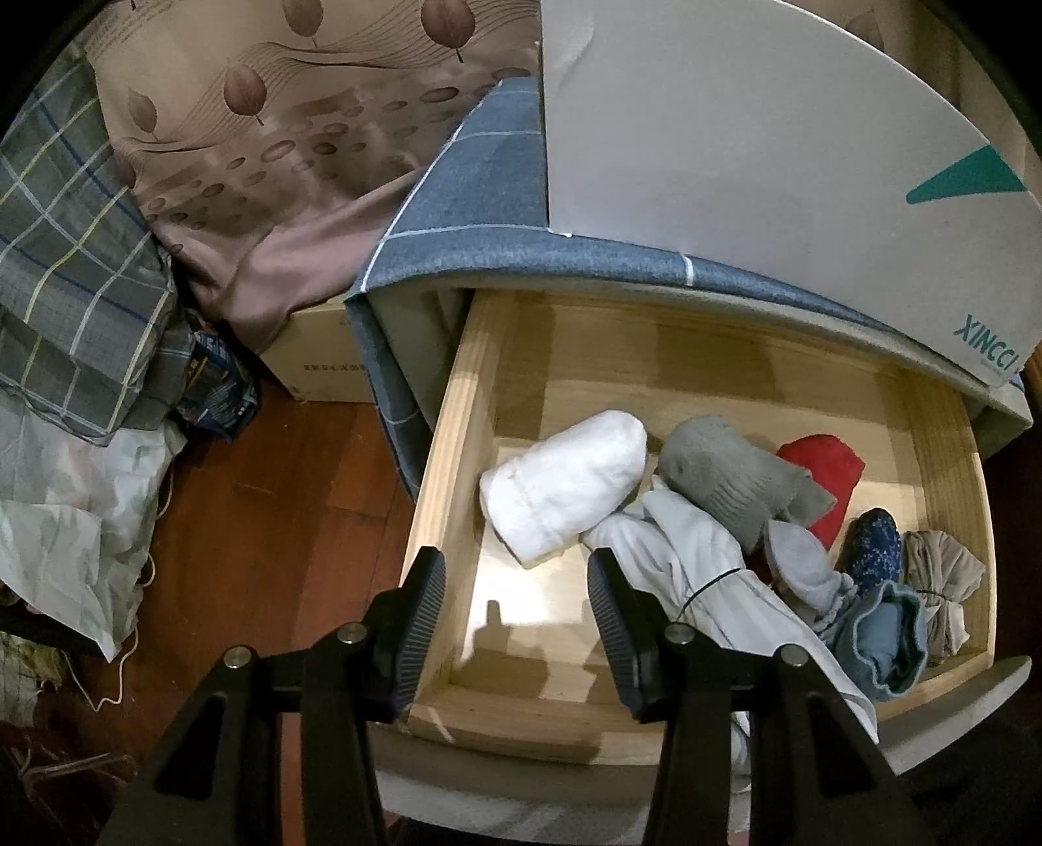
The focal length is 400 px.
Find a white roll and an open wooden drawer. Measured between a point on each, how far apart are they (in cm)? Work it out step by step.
White roll: pixel (564, 485), depth ≈ 19.8 cm
Open wooden drawer: pixel (456, 417), depth ≈ 18.9 cm
Offset across the image ≈ 6.2 cm
Depth offset = 19.8 - 18.9 = 0.9 cm
Total distance = sqrt(offset across the image^2 + depth offset^2) = sqrt(6.2^2 + 0.9^2) = 6.3 cm
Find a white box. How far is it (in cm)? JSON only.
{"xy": [749, 144], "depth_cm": 8.6}
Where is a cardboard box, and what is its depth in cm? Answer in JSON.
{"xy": [320, 365], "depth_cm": 56.5}
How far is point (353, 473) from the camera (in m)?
0.61
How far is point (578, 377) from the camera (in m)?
0.28
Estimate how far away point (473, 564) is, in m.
0.22
